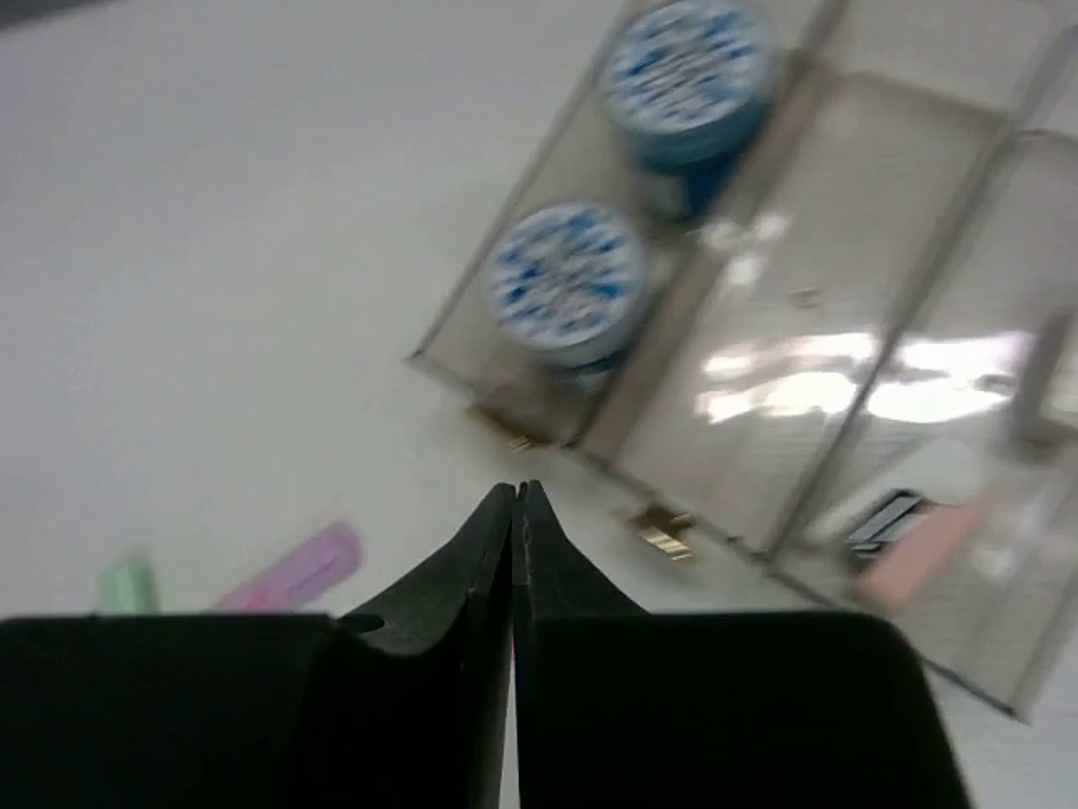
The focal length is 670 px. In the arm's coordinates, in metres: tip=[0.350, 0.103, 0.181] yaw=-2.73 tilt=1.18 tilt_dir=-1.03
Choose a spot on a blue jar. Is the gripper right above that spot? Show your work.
Blue jar: pixel (686, 80)
Going straight down, the gripper lands at: (645, 550)
Offset right in the picture ≈ 0.040 m
Offset up in the picture ≈ 0.170 m
Picture right, in the arm's axes = (cos(yaw), sin(yaw)) = (cos(-2.73), sin(-2.73)) = (-0.916, -0.400)
Picture up, in the arm's axes = (-sin(yaw), cos(yaw)) = (0.400, -0.916)
Move = offset right × picture right + offset up × picture up = 0.040 × (-0.916, -0.400) + 0.170 × (0.400, -0.916) = (0.031, -0.172) m
New position = tip + move = (0.350, 0.103) + (0.031, -0.172) = (0.381, -0.069) m
Distance to move = √(0.031² + (-0.172)²) = 0.175 m
Lined up (within 0.02 m)? 0.175 ≥ 0.02, so no
